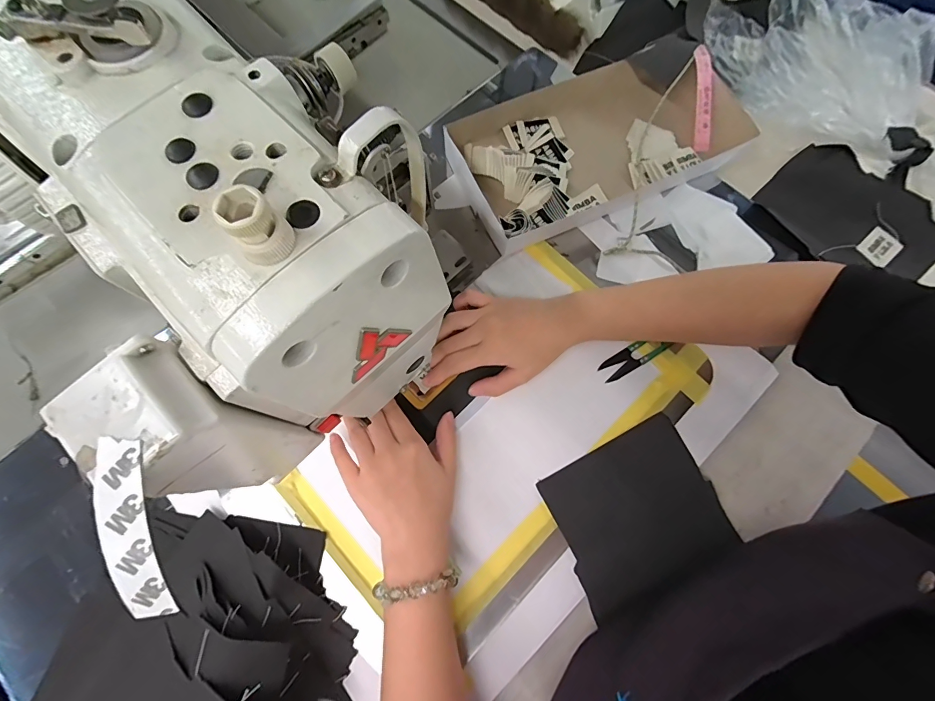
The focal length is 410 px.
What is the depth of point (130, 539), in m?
0.139
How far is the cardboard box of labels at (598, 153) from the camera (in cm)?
46.2
